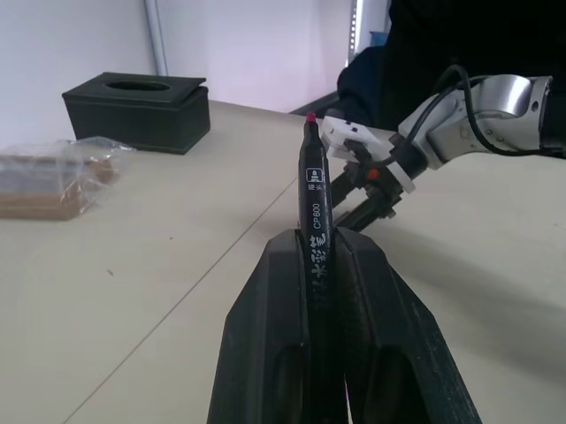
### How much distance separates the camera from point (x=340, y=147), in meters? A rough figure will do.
0.32 m

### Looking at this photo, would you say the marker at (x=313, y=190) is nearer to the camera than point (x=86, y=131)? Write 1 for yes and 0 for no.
1

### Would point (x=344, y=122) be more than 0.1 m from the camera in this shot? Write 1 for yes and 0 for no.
1

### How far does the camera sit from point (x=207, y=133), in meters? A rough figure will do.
0.65 m

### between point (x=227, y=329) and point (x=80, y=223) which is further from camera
Point (x=80, y=223)

